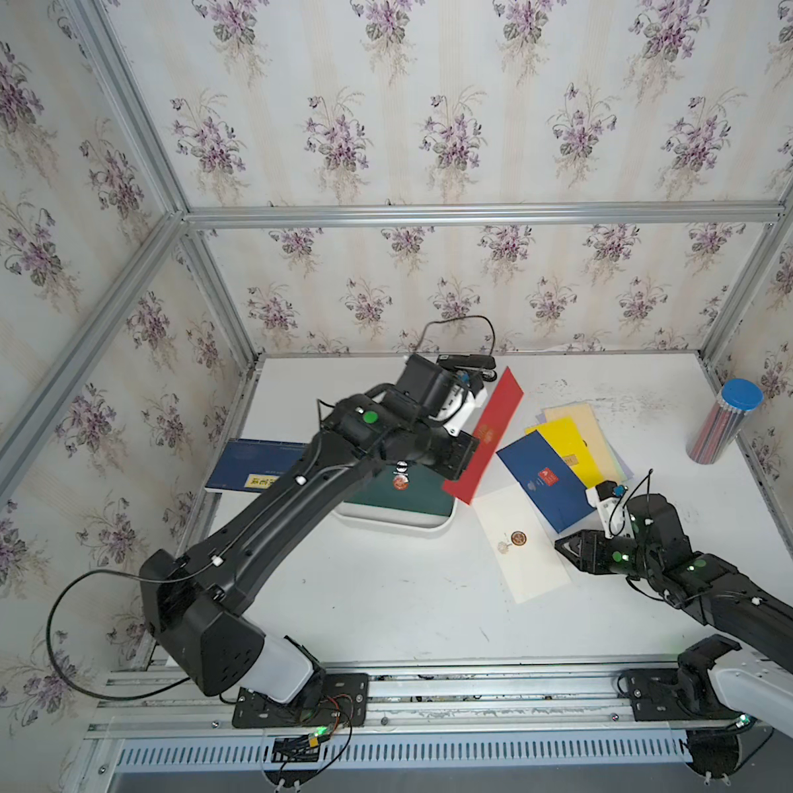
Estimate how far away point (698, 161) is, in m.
0.925
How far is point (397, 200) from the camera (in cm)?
97.7
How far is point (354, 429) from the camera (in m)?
0.505
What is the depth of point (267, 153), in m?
0.894
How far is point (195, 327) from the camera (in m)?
1.048
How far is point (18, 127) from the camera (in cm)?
62.8
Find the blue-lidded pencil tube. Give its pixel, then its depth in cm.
(714, 432), 95.3 cm
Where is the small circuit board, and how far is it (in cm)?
(295, 746), 71.7 cm
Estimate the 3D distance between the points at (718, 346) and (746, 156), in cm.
46.8
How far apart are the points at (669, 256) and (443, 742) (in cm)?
103.0
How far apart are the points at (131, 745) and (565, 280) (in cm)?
114.8
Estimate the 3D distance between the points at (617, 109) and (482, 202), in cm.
28.8
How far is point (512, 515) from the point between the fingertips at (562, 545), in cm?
13.1
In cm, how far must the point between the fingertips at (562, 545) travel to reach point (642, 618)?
18.1
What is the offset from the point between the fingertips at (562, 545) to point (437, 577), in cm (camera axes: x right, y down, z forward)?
-22.1, 6.5, 2.2
